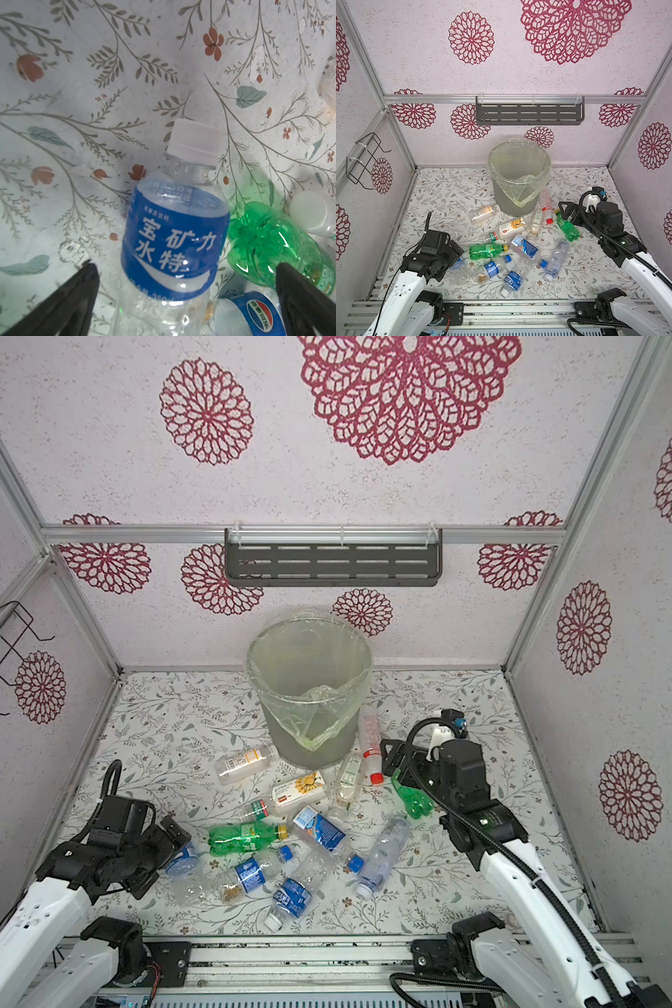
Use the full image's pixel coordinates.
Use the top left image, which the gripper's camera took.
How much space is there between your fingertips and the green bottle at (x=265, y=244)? 7.7 centimetres
